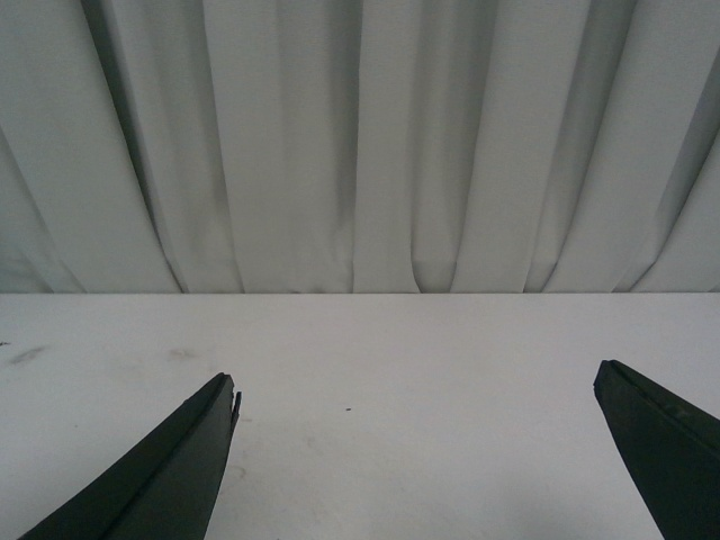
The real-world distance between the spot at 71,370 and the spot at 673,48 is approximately 66.6 centimeters.
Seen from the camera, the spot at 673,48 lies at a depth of 39.0 centimeters.
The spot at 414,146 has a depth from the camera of 45.9 centimeters.
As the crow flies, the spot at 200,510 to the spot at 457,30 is 43.6 centimeters.
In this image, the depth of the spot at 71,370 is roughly 47.9 centimeters.
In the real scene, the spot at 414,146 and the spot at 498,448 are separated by 29.8 centimeters, point to point.
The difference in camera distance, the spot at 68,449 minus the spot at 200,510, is 31.3 centimeters.
